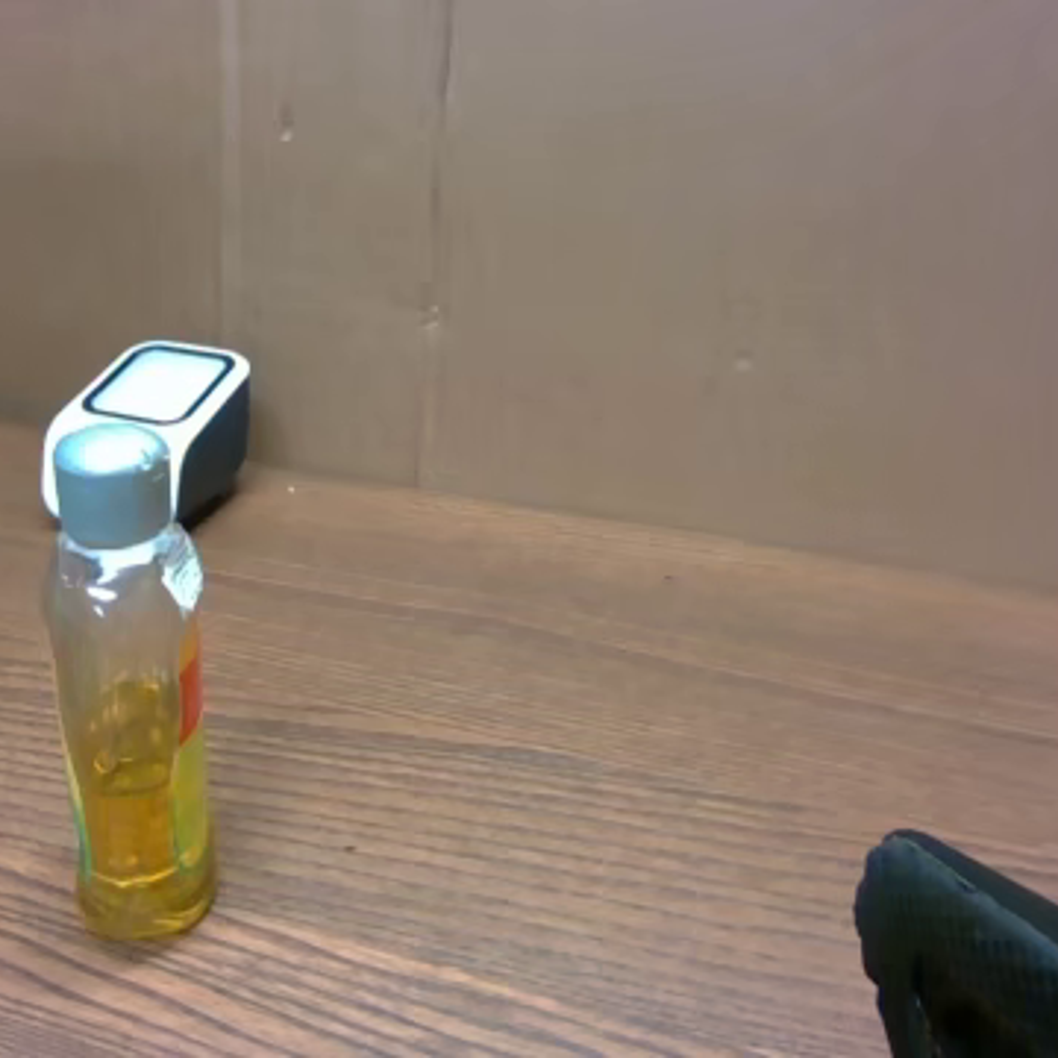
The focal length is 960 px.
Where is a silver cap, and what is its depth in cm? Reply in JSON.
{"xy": [110, 456], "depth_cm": 25.4}
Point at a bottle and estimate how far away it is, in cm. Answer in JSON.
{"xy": [124, 571], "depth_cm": 26.3}
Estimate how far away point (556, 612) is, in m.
0.52
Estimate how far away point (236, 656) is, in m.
0.46
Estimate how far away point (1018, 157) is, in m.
0.49
